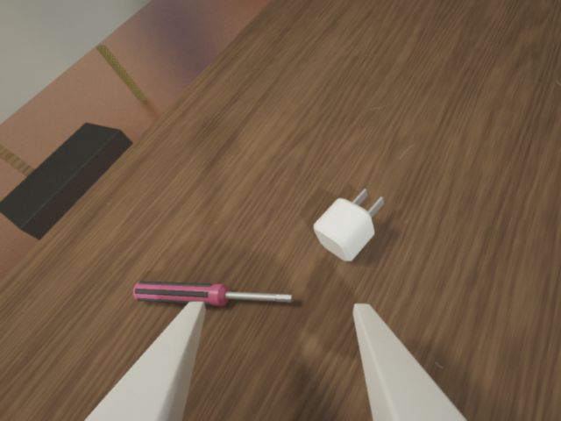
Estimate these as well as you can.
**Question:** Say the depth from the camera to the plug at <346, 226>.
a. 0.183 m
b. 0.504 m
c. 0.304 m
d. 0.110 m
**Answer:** a.

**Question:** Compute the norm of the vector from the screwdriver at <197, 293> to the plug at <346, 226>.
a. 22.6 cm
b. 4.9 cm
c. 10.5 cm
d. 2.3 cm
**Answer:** c.

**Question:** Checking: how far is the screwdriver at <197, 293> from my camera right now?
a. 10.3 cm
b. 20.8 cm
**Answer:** b.

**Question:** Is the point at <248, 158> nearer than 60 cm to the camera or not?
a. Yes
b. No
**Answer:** a.

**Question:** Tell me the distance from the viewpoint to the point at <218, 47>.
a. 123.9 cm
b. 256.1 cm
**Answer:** b.

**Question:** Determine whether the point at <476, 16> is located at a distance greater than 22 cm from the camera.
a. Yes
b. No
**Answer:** a.

